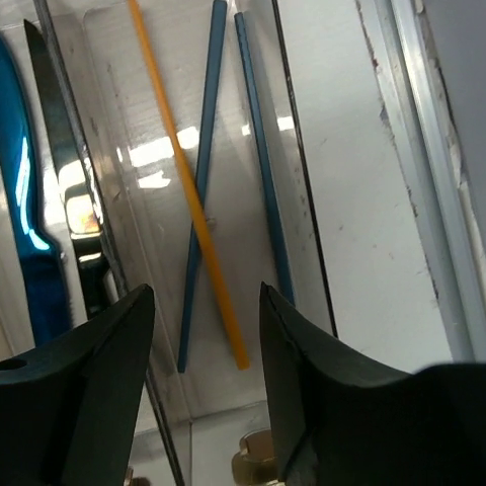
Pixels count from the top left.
Question: Give the along-axis distance from the fingertip plane to the thin orange chopstick located at <196, 212>.
Answer: 61 millimeters.

Question: How far are the fingers' ends from the blue chopstick located at <210, 108>?
Answer: 97 millimeters.

Question: Quick one: lateral offset from the jaws to the thin orange chopstick located at <196, 212>?
Answer: 7 millimeters left.

